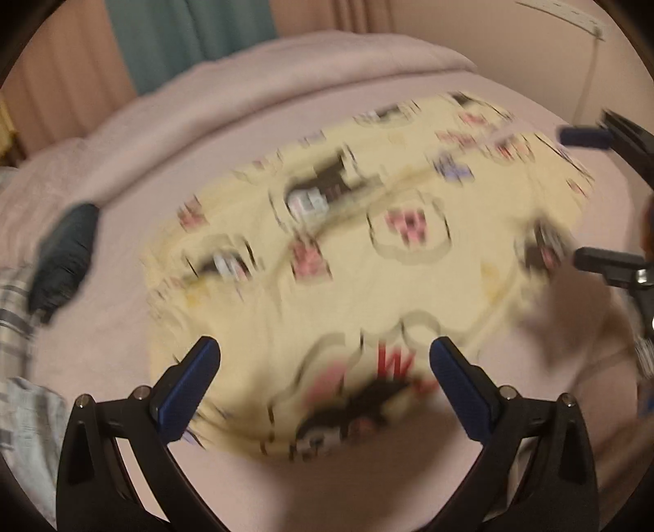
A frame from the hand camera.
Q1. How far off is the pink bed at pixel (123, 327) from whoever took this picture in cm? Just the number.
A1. 22

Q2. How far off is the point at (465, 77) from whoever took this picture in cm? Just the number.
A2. 52

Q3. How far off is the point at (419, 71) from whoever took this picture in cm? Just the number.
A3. 52

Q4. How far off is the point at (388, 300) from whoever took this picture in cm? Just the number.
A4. 20

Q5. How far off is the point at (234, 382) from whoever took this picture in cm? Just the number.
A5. 17

